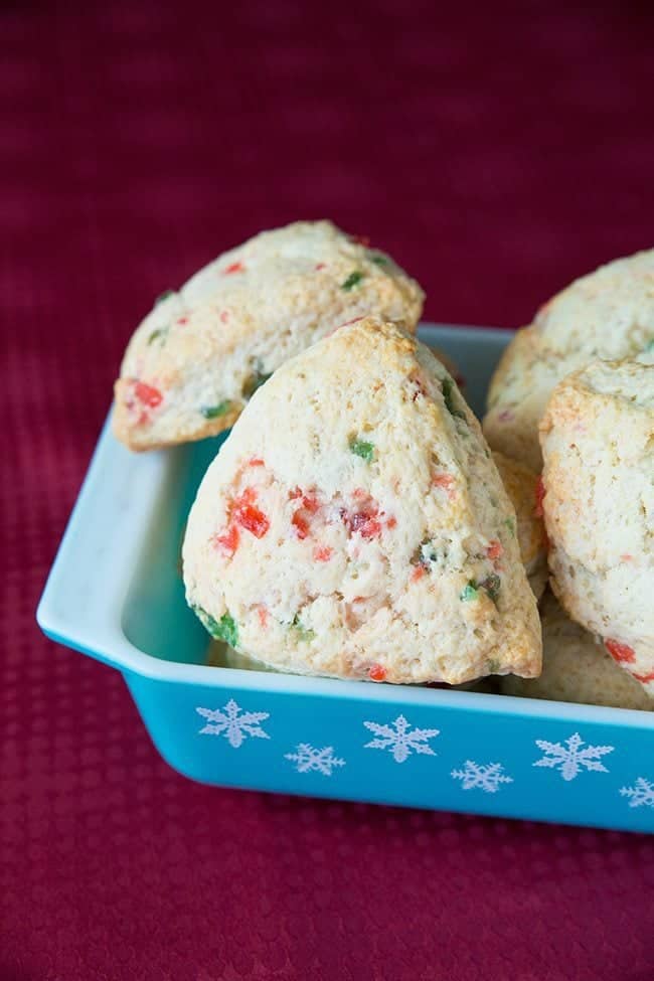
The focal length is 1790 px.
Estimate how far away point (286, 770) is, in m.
0.486
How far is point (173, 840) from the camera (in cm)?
50.4
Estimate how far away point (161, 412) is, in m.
0.500
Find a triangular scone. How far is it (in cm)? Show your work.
Location: (361, 523)
Edges: (274, 375), (455, 683)
Apparent size = sqrt((455 - 274)**2 + (683 - 375)**2) = 357 px
Actual size ~ 8.8 cm
Distance from the camera = focal length * actual size / apparent size = 1790 * 8.8 / 357 = 44.1 cm
